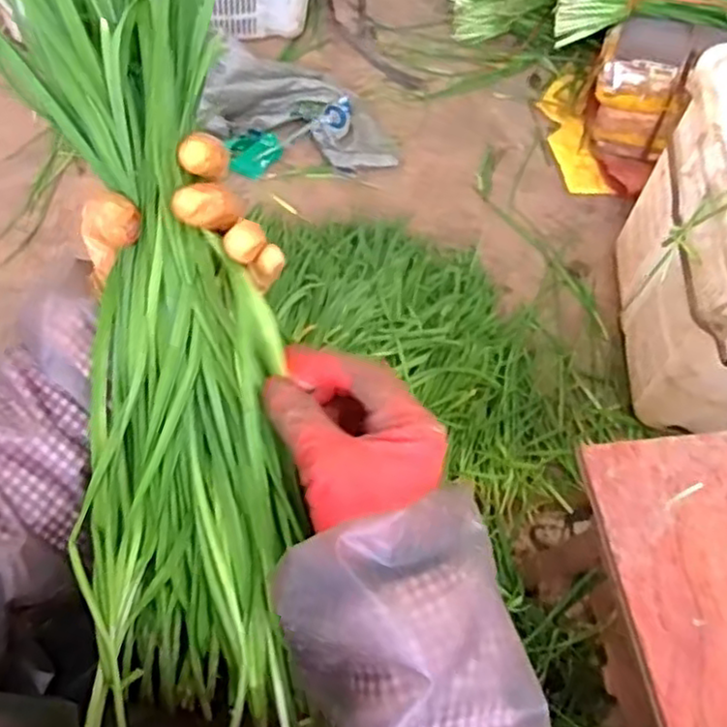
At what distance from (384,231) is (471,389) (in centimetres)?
31.8

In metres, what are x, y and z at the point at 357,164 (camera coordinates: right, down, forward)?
(-0.025, -0.372, 1.310)

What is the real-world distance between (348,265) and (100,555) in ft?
2.56

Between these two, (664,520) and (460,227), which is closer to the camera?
(664,520)

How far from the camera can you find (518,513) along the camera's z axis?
96.9 cm

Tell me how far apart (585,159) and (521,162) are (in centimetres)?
12.2

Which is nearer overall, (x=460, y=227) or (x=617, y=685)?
(x=617, y=685)

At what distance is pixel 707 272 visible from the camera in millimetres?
917

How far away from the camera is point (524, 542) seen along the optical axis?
0.96 m

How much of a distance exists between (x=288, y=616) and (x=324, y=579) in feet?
0.08

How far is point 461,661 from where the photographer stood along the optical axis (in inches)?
11.42

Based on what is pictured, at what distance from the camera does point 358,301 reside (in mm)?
1013

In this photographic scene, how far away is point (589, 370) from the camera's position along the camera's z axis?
118.7 cm

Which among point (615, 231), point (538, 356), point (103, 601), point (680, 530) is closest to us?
point (103, 601)

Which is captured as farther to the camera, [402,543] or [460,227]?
[460,227]

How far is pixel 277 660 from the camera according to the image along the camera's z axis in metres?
0.36

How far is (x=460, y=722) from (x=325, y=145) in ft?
3.73

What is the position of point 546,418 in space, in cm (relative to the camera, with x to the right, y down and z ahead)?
(27.6, 9.2, 111.3)

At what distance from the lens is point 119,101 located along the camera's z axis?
1.038 ft

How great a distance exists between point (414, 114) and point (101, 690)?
127.3 cm

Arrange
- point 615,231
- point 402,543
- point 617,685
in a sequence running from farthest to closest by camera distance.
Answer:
1. point 615,231
2. point 617,685
3. point 402,543

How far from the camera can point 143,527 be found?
0.37m

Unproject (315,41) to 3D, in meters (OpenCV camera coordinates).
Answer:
(-0.117, -0.672, 1.457)
